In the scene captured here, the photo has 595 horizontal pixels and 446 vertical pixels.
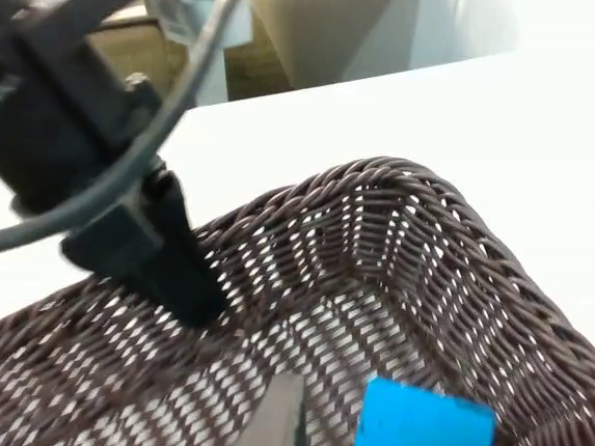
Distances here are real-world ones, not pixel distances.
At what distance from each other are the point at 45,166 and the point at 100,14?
2.18 inches

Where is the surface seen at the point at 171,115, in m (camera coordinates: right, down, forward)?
(-0.046, -0.040, 0.237)

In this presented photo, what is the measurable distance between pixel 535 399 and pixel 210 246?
17.0cm

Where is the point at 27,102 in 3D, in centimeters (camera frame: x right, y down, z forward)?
(-8.7, -3.9, 21.0)

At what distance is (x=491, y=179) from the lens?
0.656 metres

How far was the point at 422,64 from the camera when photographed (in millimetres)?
1094

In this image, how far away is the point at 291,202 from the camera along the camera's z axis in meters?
0.325

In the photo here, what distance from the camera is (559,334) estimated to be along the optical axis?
27.4 centimetres

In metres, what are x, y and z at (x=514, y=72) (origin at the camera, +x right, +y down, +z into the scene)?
(0.262, -0.183, 0.775)

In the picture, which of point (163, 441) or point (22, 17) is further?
point (163, 441)

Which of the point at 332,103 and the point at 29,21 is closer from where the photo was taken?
the point at 29,21

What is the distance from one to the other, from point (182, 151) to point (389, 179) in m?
0.365

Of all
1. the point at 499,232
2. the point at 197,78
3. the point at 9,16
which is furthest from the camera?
the point at 499,232

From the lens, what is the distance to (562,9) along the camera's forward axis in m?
0.738

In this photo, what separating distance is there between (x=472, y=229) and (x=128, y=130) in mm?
172

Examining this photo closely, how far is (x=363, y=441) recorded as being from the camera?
0.781 feet

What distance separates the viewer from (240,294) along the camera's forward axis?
349 millimetres

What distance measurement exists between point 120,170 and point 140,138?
1.7 centimetres

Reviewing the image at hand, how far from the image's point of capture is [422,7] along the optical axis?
1.053m

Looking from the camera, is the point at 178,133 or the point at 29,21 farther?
the point at 178,133

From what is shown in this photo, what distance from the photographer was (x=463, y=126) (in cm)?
70.8

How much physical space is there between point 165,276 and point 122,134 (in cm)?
6.7

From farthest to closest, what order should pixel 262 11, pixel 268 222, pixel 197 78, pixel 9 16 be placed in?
pixel 262 11 > pixel 268 222 > pixel 197 78 > pixel 9 16
